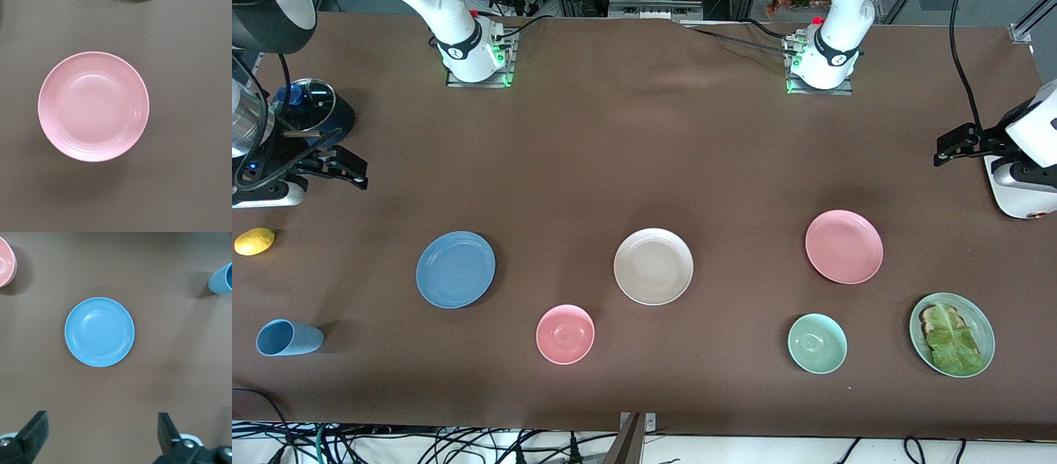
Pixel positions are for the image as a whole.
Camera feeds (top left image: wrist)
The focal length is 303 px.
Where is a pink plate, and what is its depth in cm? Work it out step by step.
Position in the image: (93, 106)
Endpoints: (54, 146), (133, 67)
Span in the image = √((133 - 54)² + (146 - 67)²) = 112 px
Physical span ≈ 19.7 cm
Depth = focal length · physical span / span in the image = 303 · 19.7 / 112 = 53.3 cm
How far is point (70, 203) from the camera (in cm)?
60.3
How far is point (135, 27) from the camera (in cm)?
53.0
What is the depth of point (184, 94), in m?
0.555
